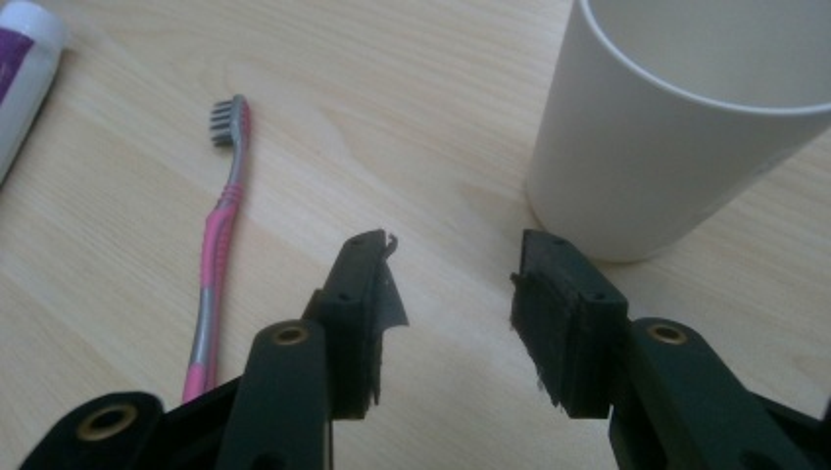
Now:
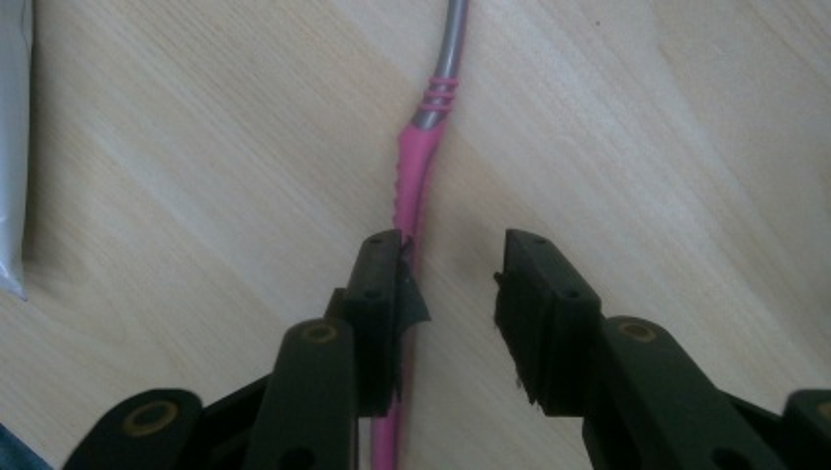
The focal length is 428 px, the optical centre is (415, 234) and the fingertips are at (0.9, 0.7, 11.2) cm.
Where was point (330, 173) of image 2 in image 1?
[168, 257]
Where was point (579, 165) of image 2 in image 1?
[323, 218]
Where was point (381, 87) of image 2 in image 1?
[199, 202]
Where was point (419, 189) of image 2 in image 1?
[217, 242]
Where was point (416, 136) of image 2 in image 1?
[217, 217]
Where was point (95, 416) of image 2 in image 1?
out of view
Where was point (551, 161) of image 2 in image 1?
[306, 220]
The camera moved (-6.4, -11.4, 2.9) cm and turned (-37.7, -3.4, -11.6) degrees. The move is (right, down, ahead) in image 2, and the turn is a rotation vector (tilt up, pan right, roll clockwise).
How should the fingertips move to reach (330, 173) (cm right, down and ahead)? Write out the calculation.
In image 1: (168, 257)
Lens distortion: small
Corrected for the turn = (168, 257) rotated by (37.7, 3.4, 11.6) degrees = (177, -121)
Parallax in y = -121 - 173 = -294 px
Pixels from centre = -121 - 234 = -355 px
Depth = (focal length * move down - pixels from centre * move ahead) / parallax = (428 * (-11.4) - (-355) * 2.9) / (-294) = (-4879.2 - (-1029.5)) / (-294) = -3849.7 / (-294) = 13.1 cm
Right of the camera = (x - centre x) * depth / focal length = (330 - 415) * 13.1 / 428 = -2.6 cm
Down from the camera = (y - centre y) * depth / focal length = (173 - 234) * 13.1 / 428 = -1.9 cm
From the fingertips = (right, down, depth) - fingertips = (-2.6, -1.9, 13.1) - (0.9, 0.7, 11.2) = (-3.5, -2.6, 1.9) cm
Between the fingers? no
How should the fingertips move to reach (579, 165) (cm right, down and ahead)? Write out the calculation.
In image 1: (323, 218)
Lens distortion: small
Corrected for the turn = (323, 218) rotated by (37.7, 3.4, 11.6) degrees = (367, -143)
Parallax in y = -143 - 165 = -308 px
Pixels from centre = -143 - 234 = -377 px
Depth = (focal length * move down - pixels from centre * move ahead) / parallax = (428 * (-11.4) - (-377) * 2.9) / (-308) = (-4879.2 - (-1093.3)) / (-308) = -3785.9 / (-308) = 12.3 cm
Right of the camera = (x - centre x) * depth / focal length = (579 - 415) * 12.3 / 428 = 4.7 cm
Down from the camera = (y - centre y) * depth / focal length = (165 - 234) * 12.3 / 428 = -2.0 cm
From the fingertips = (right, down, depth) - fingertips = (4.7, -2.0, 12.3) - (0.9, 0.7, 11.2) = (3.8, -2.7, 1.1) cm
Between the fingers? no
